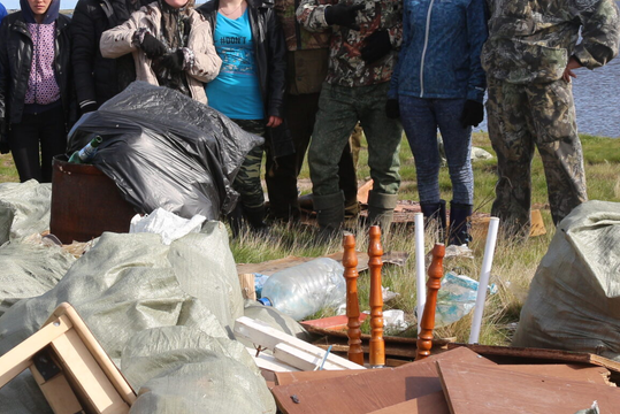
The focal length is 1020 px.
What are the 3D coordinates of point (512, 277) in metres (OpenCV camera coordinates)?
(1.06, 0.37, 5.51)

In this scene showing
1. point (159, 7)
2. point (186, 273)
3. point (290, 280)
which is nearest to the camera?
point (186, 273)

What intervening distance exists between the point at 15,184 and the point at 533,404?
11.2 feet

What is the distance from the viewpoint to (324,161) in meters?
6.49

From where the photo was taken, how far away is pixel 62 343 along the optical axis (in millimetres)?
3055

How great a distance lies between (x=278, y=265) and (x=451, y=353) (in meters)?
1.83

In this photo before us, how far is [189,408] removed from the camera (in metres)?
2.83

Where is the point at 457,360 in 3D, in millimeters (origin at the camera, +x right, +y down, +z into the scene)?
(533, 560, 3815)

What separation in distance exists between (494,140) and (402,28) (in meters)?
0.95

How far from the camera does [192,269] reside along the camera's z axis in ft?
13.4

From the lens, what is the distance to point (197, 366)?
3060 millimetres

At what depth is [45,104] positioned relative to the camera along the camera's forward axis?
20.9 feet

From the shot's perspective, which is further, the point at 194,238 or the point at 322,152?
the point at 322,152

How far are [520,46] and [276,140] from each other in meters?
1.65

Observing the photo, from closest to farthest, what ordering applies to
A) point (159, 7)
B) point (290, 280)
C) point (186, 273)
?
point (186, 273)
point (290, 280)
point (159, 7)

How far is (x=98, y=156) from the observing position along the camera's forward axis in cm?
532

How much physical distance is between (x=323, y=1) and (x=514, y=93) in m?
1.29

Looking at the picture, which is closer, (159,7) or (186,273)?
(186,273)

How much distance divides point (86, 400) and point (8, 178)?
285 inches

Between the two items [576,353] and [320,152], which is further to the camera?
[320,152]

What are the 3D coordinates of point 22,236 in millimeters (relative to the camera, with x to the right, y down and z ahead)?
(-1548, 159, 5361)

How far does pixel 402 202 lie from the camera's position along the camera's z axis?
27.4ft

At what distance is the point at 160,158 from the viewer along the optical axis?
5.35 metres
